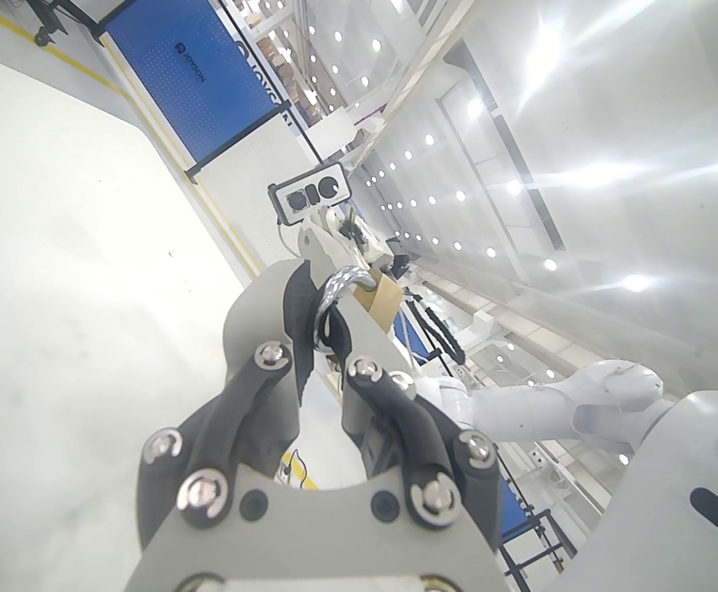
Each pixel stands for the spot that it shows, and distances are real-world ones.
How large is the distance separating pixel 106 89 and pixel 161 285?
2844 mm

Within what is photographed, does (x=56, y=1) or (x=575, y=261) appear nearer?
(x=56, y=1)

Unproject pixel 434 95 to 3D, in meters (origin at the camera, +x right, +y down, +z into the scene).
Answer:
(1.210, -3.198, 5.038)

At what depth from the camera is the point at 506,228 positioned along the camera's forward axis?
18.292 ft

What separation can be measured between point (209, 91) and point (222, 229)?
4.005 feet

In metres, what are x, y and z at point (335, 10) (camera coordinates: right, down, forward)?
(-0.370, -4.894, 5.111)

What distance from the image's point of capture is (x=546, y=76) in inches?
141.05

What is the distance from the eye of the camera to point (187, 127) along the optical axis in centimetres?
264.3

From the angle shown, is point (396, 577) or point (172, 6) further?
point (172, 6)

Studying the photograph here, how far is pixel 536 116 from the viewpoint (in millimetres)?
3971

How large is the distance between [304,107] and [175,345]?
7137mm

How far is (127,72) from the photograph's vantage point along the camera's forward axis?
2.466 metres

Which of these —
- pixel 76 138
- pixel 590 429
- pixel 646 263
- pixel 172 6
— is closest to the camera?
pixel 76 138

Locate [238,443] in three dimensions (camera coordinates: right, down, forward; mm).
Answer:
(-27, 34, 69)

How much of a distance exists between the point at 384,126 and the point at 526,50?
3.229 metres

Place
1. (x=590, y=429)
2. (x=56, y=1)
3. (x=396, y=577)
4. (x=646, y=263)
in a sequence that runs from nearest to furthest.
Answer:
(x=396, y=577), (x=590, y=429), (x=56, y=1), (x=646, y=263)

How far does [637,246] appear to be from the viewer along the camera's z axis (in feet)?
12.938

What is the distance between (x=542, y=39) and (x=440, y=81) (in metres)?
1.692

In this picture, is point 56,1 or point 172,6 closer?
point 56,1

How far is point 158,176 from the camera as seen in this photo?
1.798ft

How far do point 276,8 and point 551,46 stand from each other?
489.3cm

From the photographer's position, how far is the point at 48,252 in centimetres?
23.9

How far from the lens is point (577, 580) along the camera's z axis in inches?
14.54
